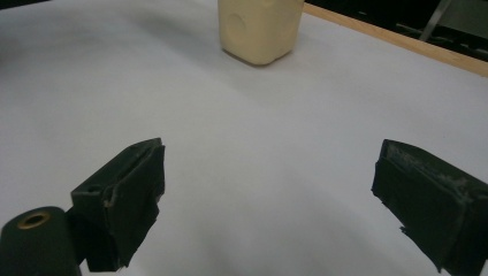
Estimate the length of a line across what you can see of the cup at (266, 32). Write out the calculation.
Physical span ~ 9.7 cm
Opposite edges: (219, 32), (297, 32)
Span in pixels = 297 - 219 = 78 px
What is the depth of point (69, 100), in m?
0.256
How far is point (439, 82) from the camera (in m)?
0.300
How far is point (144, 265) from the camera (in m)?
0.154
